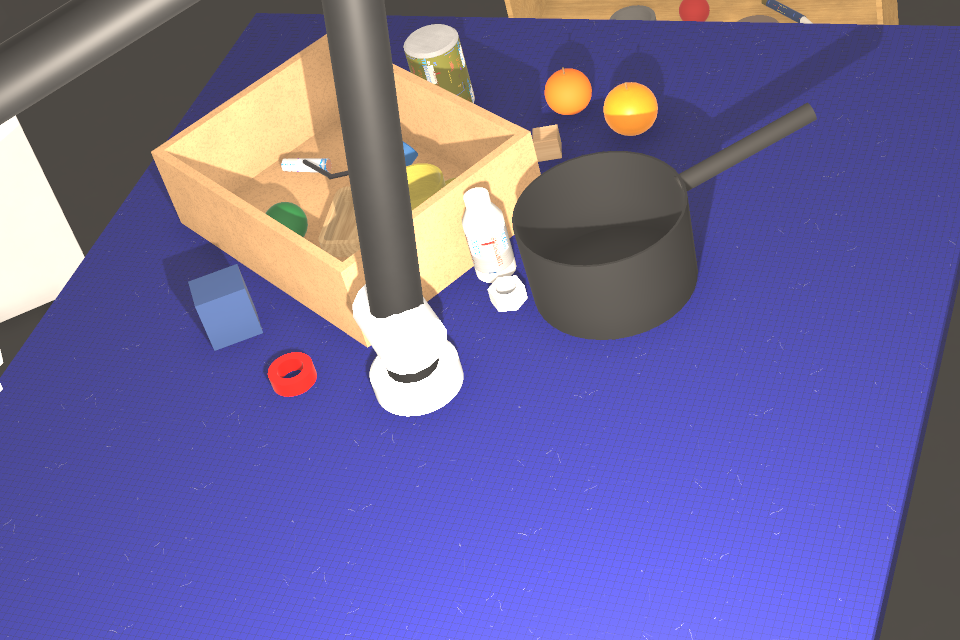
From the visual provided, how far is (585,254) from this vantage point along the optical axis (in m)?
2.092

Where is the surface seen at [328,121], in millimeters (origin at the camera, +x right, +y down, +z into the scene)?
(-207, -271, 2399)

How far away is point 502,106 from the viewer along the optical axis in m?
2.352

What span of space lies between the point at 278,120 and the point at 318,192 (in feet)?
0.403

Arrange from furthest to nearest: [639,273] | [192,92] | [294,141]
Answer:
[192,92] > [294,141] > [639,273]

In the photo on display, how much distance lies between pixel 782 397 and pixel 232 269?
67.7cm

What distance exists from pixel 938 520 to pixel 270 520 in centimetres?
122.5

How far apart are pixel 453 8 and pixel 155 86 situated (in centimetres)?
71.2

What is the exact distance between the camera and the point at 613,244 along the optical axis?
2.095 metres

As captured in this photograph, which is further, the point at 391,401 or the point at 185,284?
the point at 185,284

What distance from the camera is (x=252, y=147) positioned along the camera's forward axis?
91.68 inches

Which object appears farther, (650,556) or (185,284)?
(185,284)

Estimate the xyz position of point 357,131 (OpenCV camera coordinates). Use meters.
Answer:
(-0.121, -0.187, 1.737)

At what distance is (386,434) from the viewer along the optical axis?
1951 mm

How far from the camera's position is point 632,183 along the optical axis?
206.6 centimetres

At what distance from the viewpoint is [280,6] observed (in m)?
4.195

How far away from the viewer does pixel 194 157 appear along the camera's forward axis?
2.271 m
